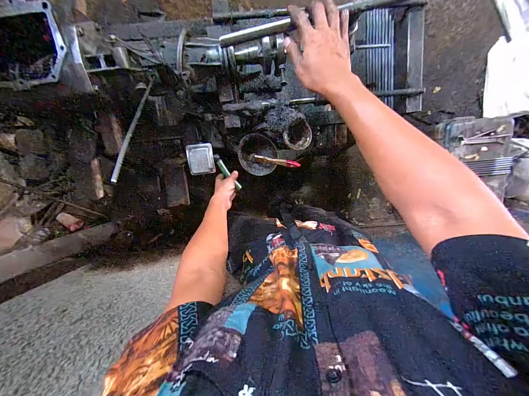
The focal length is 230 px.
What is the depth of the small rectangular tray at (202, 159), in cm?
65.4
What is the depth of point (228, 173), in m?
0.677
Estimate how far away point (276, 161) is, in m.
0.663
